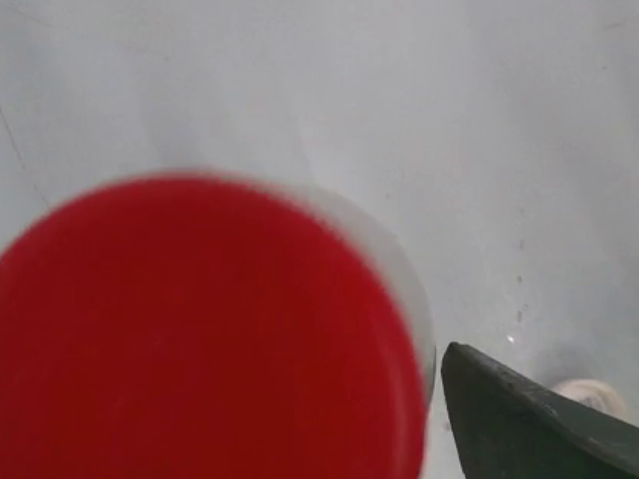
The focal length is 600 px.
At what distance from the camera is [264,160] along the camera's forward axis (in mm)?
272

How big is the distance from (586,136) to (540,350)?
0.097 meters

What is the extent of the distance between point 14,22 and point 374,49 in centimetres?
16.9

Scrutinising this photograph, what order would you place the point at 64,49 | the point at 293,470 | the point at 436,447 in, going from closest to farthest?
the point at 293,470 → the point at 436,447 → the point at 64,49

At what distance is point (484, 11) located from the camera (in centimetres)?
28.4

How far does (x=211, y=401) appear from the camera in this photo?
6.9 centimetres

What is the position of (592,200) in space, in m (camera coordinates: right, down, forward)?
(0.120, -0.016, 0.273)

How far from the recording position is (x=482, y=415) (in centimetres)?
12.5

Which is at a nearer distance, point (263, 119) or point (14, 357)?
point (14, 357)

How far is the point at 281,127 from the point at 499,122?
9.7cm

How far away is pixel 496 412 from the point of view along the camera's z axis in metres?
0.118

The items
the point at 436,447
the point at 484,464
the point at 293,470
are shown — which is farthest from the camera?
the point at 436,447

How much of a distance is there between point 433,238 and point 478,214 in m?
0.022

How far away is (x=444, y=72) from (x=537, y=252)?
90 mm

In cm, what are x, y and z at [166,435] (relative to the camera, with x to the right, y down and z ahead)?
(-1.8, 2.3, 6.8)

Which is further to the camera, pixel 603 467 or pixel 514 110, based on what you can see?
pixel 514 110

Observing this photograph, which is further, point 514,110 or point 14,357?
point 514,110

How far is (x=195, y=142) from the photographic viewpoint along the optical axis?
0.272m

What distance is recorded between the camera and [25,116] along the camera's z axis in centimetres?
27.2

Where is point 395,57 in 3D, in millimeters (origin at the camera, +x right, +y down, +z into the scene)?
(34, -82, 280)

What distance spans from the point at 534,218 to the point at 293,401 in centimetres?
22.5

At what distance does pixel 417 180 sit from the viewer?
0.272 meters

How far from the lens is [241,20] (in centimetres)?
28.0
